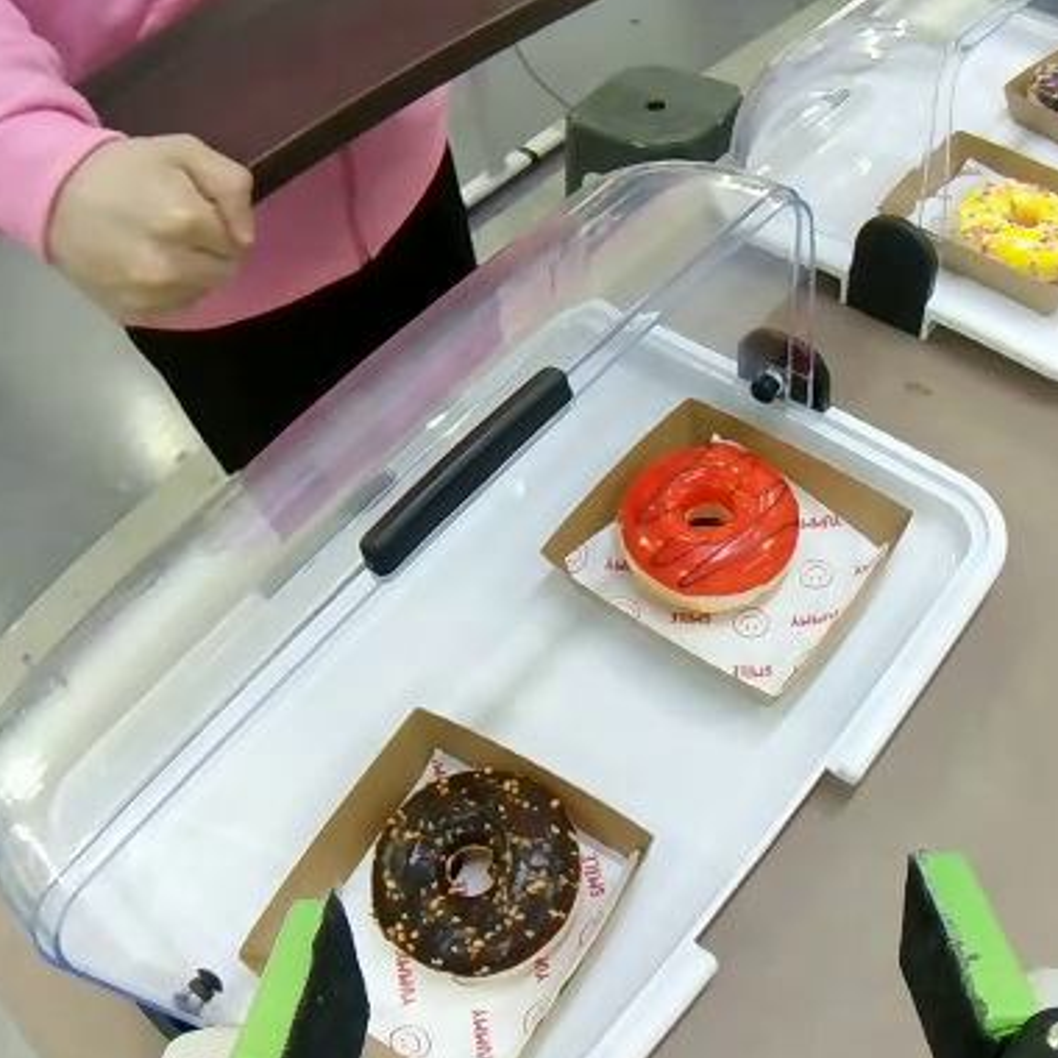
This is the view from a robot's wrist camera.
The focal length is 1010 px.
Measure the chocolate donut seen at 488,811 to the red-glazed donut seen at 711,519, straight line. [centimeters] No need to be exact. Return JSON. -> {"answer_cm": 19}
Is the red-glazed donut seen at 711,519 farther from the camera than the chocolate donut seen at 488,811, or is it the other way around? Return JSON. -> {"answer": "red-glazed donut"}
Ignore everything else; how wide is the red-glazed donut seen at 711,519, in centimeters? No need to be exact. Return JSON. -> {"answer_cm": 9}
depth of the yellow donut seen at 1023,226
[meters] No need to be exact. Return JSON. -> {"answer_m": 0.61}
